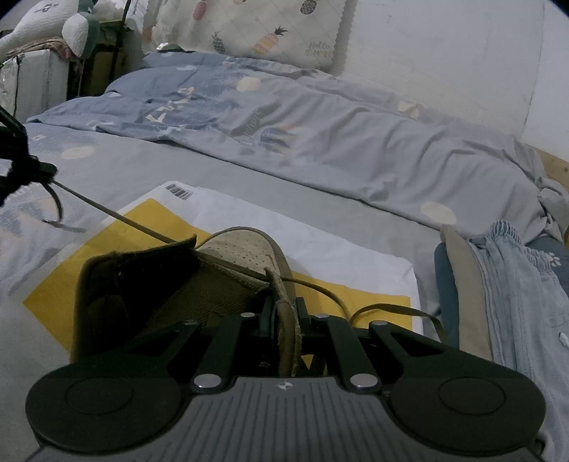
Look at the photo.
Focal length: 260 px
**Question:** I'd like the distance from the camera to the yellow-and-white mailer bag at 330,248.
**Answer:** Around 31.2 cm

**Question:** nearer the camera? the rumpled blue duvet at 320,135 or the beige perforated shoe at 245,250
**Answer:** The beige perforated shoe

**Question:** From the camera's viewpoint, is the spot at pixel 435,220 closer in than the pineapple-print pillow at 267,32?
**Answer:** Yes

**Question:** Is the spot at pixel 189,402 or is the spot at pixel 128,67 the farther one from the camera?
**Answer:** The spot at pixel 128,67

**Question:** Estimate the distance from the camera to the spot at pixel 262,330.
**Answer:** Around 8.9 cm

